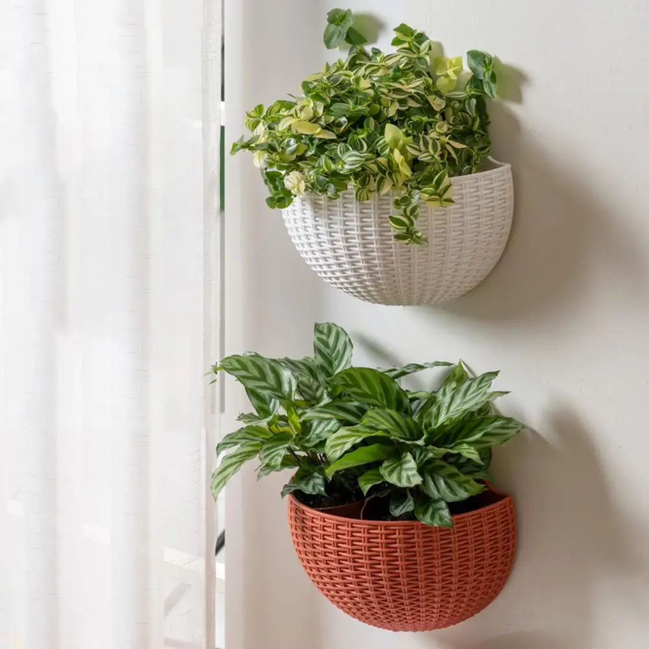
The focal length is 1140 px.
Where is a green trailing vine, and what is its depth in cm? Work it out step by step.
Position in the image: (378, 126)
Endpoints: (231, 151), (495, 94)
Size in pixels = √((495 - 231)² + (151 - 94)²) = 270 px
True size ≈ 25.2 cm
Depth = focal length × true size / size in pixels = 1140 × 25.2 / 270 = 106.4 cm
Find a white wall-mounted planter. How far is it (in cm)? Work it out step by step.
Position in the image: (401, 264)
Endpoints: (299, 252), (509, 229)
Size in pixels = √((509 - 299)² + (252 - 229)²) = 211 px
True size ≈ 20.1 cm
Depth = focal length × true size / size in pixels = 1140 × 20.1 / 211 = 108.6 cm
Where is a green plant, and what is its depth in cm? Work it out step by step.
Position in the image: (365, 429)
Endpoints: (214, 372), (518, 432)
Size in pixels = √((518 - 214)² + (432 - 372)²) = 310 px
True size ≈ 30.2 cm
Depth = focal length × true size / size in pixels = 1140 × 30.2 / 310 = 111.1 cm
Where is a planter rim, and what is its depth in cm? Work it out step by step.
Position in the image: (401, 522)
Endpoints: (295, 506), (512, 498)
Size in pixels = √((512 - 295)² + (506 - 498)²) = 217 px
True size ≈ 21.1 cm
Depth = focal length × true size / size in pixels = 1140 × 21.1 / 217 = 110.8 cm
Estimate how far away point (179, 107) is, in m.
1.201
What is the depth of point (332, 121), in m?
1.066
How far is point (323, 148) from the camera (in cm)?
106.6
